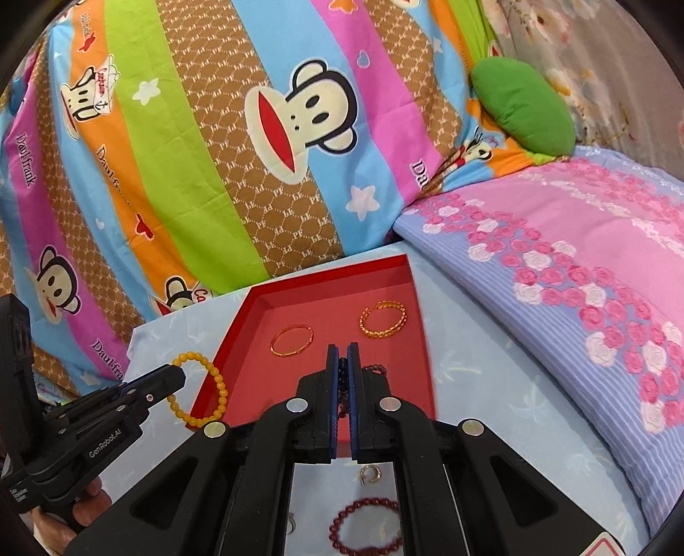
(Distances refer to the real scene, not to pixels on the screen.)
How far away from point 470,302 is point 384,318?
110mm

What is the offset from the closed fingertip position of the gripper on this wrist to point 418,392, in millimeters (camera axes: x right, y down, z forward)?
(70, 63, 102)

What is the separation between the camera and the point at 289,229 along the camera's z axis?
16.76 inches

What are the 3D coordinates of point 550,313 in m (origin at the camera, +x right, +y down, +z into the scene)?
(0.205, 0.026, 0.203)

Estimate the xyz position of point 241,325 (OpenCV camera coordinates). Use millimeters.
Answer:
(-143, 53, 350)

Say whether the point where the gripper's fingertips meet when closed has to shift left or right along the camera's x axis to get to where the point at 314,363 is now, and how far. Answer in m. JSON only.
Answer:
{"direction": "left", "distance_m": 0.036}

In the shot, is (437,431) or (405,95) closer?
(437,431)

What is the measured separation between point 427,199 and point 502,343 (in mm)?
336

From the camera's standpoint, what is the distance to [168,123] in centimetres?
32.6

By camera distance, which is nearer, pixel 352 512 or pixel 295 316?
pixel 352 512

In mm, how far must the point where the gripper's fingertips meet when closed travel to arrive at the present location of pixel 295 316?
267

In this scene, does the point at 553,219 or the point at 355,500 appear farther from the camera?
the point at 553,219

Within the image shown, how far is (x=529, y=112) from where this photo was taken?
17.16 inches

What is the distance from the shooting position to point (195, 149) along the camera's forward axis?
35.7 centimetres

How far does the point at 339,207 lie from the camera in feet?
1.39

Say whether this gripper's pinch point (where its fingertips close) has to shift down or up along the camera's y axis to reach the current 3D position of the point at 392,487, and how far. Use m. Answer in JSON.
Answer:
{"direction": "down", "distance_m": 0.125}

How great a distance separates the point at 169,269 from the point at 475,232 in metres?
0.55

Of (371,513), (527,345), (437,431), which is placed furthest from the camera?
(527,345)

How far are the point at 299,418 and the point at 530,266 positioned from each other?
0.31 metres

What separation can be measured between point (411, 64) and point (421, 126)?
15.3 cm

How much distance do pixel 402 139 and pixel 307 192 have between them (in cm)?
20.7

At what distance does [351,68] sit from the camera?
344 mm

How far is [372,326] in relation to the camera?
0.32 meters

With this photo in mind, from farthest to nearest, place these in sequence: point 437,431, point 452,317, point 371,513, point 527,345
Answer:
point 452,317 > point 527,345 > point 371,513 > point 437,431

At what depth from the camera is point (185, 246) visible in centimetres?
41.8

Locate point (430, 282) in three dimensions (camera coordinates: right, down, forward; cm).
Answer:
(12.1, -0.8, 35.6)

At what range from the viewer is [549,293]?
0.22 metres
